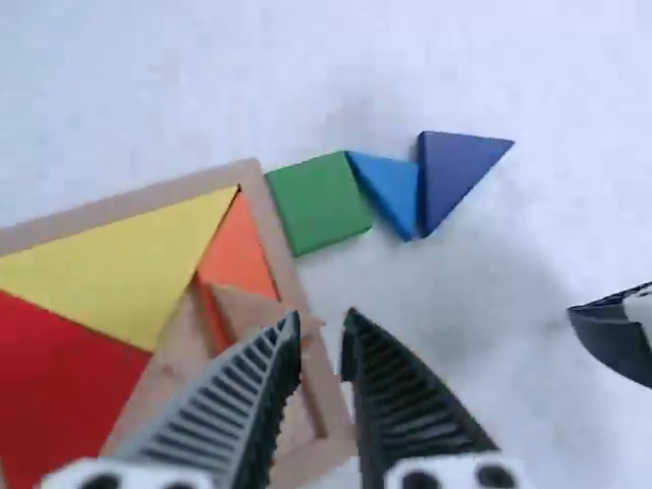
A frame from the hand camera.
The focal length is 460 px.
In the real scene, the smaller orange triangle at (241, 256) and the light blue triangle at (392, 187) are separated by 6.7cm, point to point.
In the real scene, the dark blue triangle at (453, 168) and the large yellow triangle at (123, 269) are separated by 13.5cm, point to point.
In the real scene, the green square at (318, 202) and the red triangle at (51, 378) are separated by 10.9cm, point to point.
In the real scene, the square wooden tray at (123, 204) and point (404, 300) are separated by 11.3cm, point to point.
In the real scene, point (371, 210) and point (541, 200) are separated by 7.4cm, point to point.
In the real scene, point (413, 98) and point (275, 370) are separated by 14.4cm, point to point.
